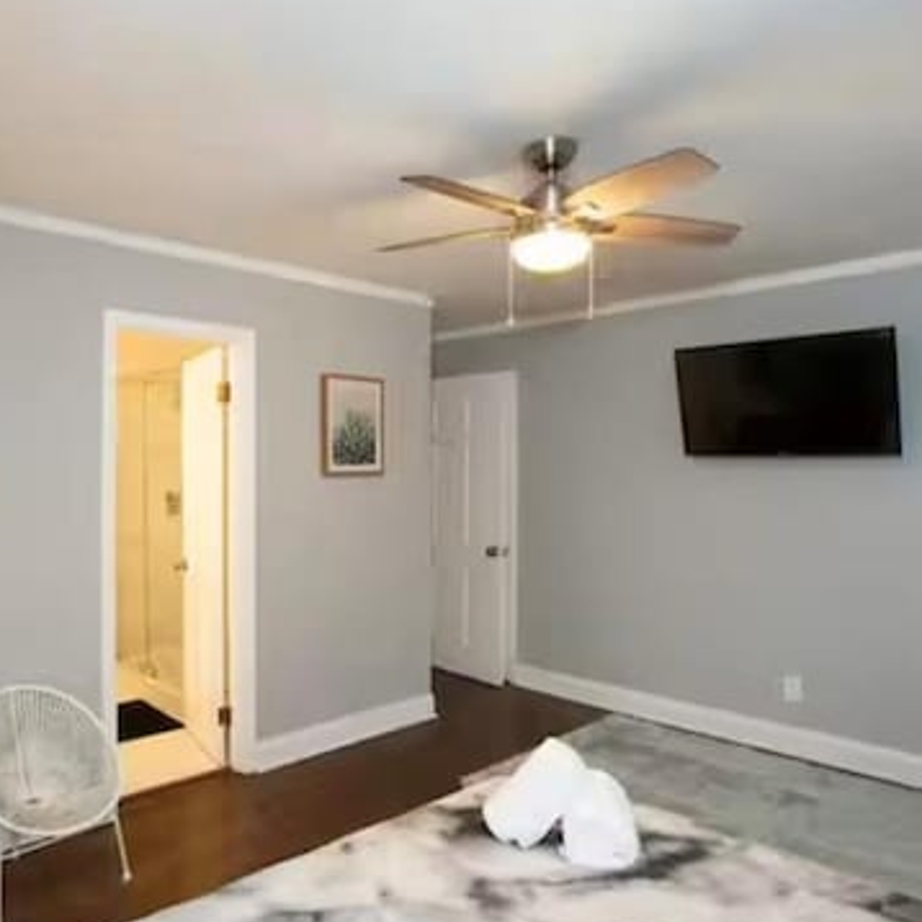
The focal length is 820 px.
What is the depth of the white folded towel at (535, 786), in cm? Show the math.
Endpoints: (494, 838), (579, 754)
True span ≈ 27.8 cm
Span in the image = √((579 − 494)² + (838 − 754)²) = 120 px
Distance from the camera = focal length × true span ÷ span in the image = 820 × 27.8 ÷ 120 = 190.0 cm
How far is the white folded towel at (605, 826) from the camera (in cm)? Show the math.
Endpoints: (600, 769), (600, 871)
True span ≈ 23.0 cm
Span in the image = 871 − 769 = 102 px
Distance from the camera = focal length × true span ÷ span in the image = 820 × 23.0 ÷ 102 = 184.9 cm
